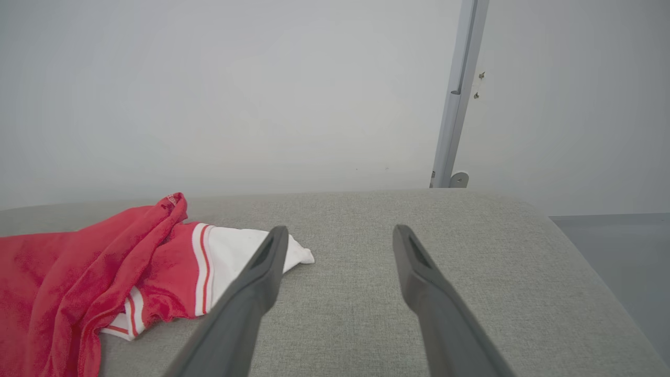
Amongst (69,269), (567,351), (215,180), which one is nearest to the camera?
(567,351)

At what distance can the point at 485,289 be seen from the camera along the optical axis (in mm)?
272

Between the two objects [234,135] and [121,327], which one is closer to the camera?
[121,327]

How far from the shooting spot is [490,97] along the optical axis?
0.55 meters

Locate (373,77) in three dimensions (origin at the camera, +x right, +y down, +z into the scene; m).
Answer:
(0.073, -0.201, 0.469)

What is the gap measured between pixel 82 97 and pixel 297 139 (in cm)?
42.7

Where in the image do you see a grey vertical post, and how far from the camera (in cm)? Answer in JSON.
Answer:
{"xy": [460, 94], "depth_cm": 54.6}

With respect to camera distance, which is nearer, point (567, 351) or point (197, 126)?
point (567, 351)

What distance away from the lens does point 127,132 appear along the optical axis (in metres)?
0.53

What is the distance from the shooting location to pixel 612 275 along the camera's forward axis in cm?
65.8

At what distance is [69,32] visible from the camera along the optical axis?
418mm

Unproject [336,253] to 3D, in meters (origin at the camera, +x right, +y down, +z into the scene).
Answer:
(0.004, 0.079, 0.317)

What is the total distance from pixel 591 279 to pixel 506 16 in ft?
1.51

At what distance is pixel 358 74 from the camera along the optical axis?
0.47 meters

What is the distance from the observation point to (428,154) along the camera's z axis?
1.843 feet

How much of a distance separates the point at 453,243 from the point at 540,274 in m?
0.10

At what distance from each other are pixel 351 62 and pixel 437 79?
161mm

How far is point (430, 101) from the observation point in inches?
19.41
